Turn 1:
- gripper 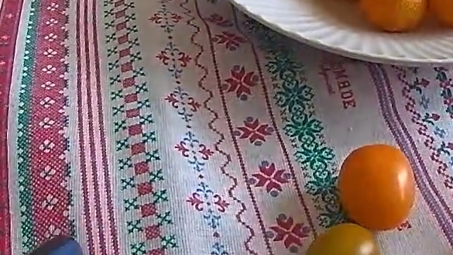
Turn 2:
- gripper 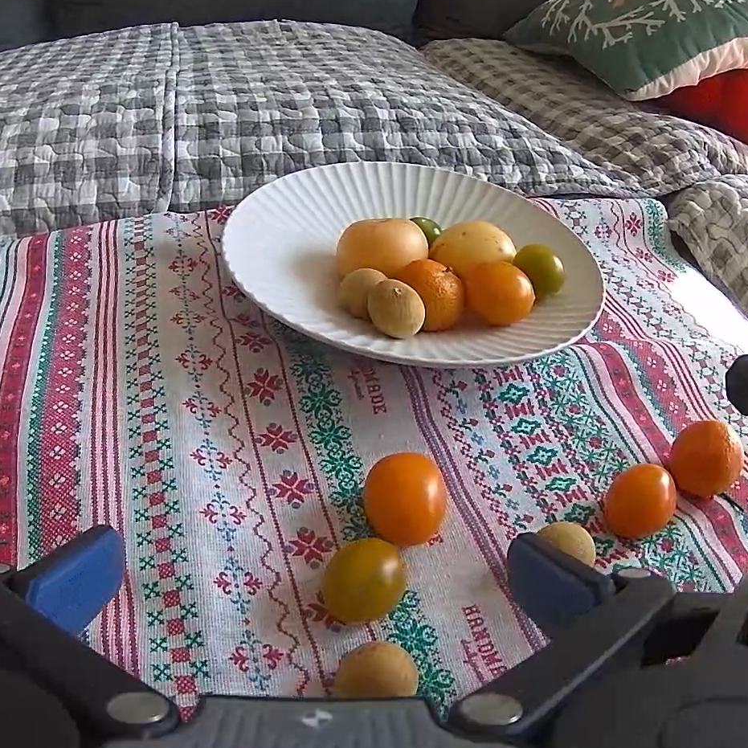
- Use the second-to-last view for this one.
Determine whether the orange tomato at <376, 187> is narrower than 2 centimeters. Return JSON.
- {"estimate": false}
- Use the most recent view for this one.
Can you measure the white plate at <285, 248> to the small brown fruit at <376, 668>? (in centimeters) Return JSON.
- {"estimate_cm": 23.9}
